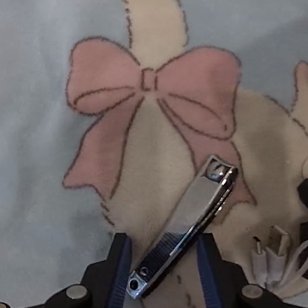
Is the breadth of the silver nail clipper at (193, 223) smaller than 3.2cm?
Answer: Yes.
